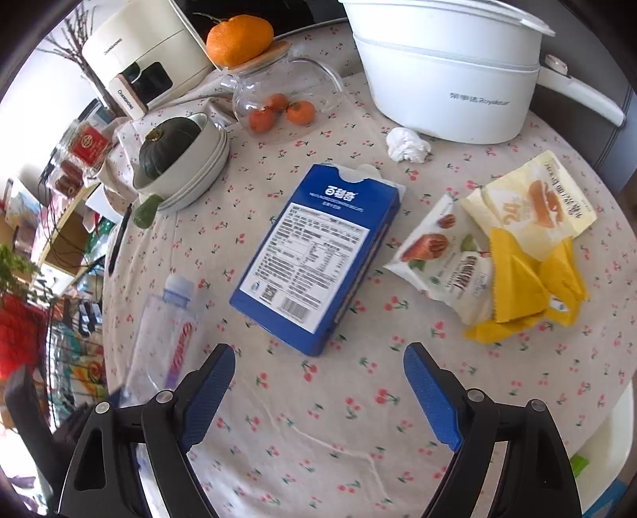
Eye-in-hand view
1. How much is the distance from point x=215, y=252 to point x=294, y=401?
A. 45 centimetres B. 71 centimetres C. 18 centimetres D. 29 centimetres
C.
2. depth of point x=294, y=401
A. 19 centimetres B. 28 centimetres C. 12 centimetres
A.
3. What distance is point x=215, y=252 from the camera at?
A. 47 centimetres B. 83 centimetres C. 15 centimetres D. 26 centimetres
D.
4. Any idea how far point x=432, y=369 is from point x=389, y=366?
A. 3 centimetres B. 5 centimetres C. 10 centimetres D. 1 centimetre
C.
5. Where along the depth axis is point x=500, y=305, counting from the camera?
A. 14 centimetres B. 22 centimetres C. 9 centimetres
A.
